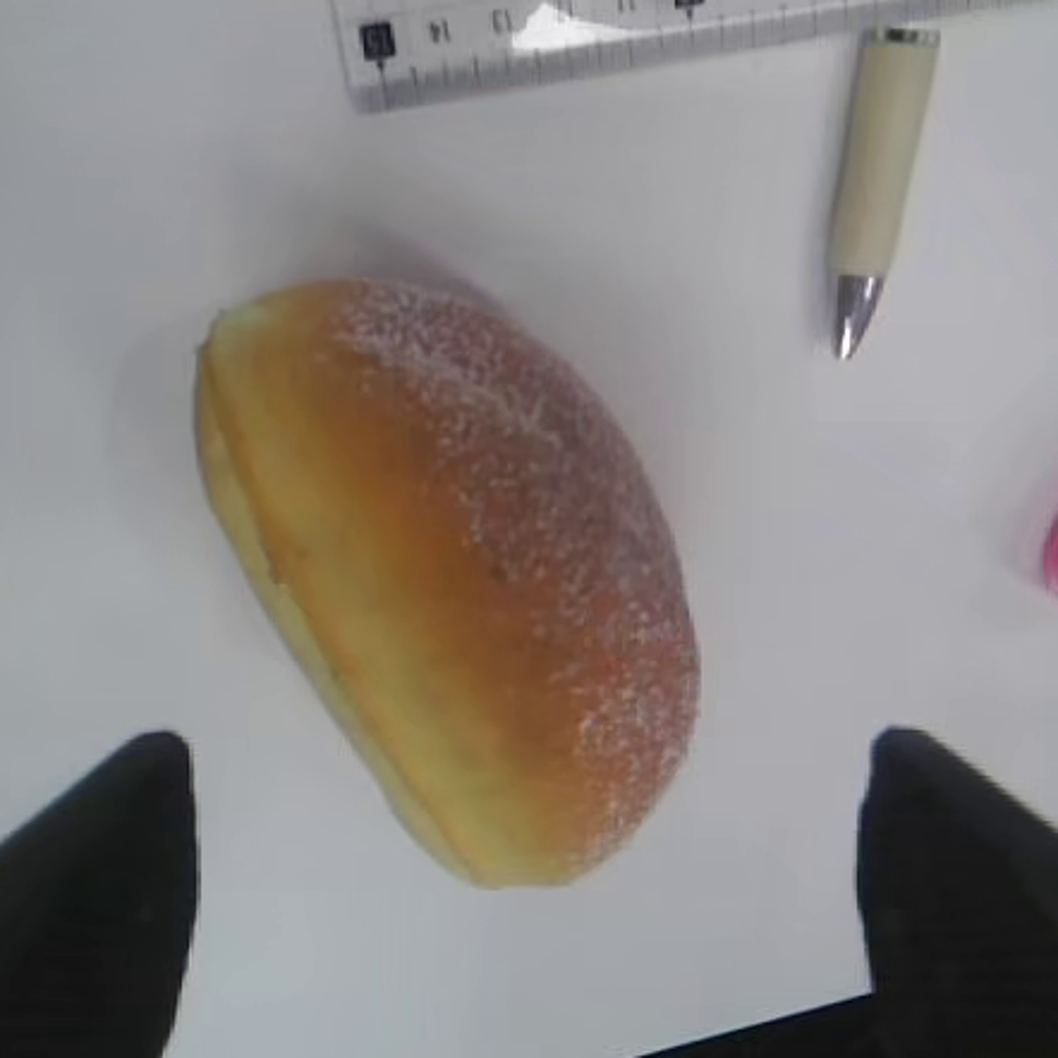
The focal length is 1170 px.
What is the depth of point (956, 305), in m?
0.223
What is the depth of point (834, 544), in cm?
24.0
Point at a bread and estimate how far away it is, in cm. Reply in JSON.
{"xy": [441, 515], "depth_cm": 15.9}
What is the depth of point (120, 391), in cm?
20.1
